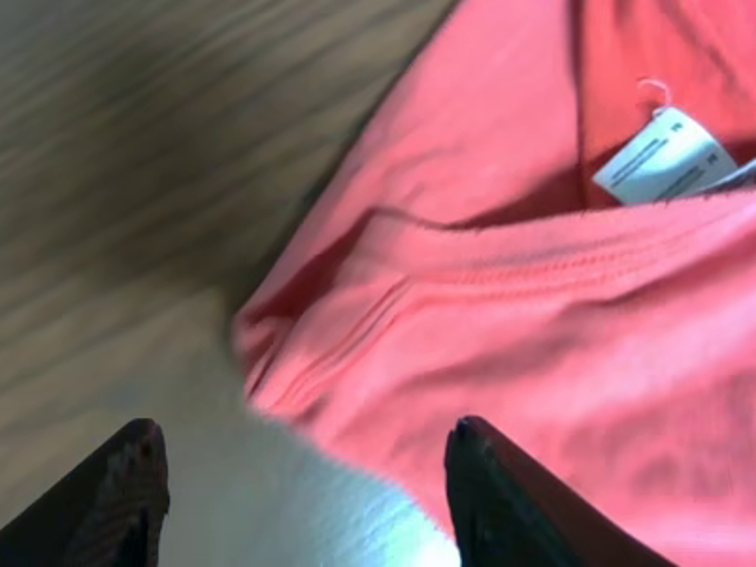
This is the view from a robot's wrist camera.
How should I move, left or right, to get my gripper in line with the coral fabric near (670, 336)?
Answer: right
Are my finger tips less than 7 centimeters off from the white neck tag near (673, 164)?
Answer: no
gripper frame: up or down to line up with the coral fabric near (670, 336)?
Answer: down
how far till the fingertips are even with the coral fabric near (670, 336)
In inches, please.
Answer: 3.1
